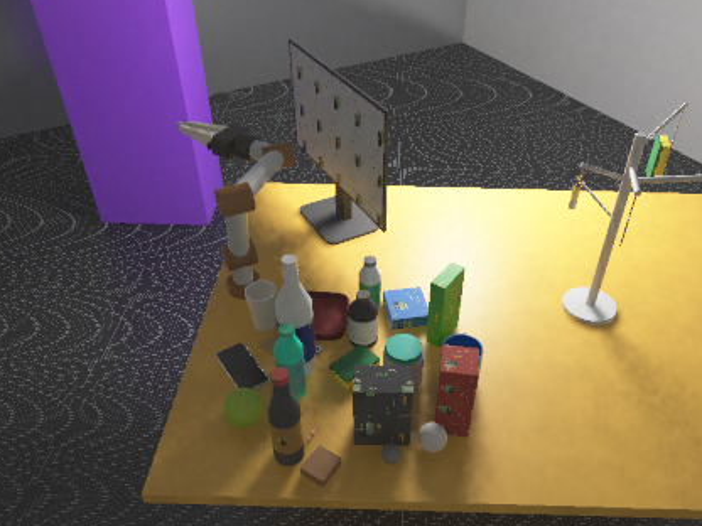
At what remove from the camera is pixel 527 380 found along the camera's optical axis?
1367 millimetres

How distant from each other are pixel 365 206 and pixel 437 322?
1.341 ft

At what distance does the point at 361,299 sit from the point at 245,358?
29.7 cm

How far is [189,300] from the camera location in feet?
9.13

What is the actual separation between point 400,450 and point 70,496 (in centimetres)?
136.5

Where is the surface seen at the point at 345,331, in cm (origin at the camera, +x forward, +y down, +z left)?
(149.3, 16.2, 1.3)

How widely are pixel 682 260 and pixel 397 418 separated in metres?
1.01

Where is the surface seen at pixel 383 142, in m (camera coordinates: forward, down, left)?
(1.457, -0.278, -0.077)

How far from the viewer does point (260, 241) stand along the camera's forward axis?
5.859 ft

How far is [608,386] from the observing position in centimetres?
134.7

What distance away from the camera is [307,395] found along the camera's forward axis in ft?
4.42

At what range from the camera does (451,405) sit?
1201 millimetres

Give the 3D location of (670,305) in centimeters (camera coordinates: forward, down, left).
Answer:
(154.8, 10.9, -80.5)

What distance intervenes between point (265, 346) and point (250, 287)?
14.1cm

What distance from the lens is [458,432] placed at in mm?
1247

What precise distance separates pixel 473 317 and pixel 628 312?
39.0cm

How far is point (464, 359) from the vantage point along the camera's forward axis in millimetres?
1169

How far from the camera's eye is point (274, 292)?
145.0cm
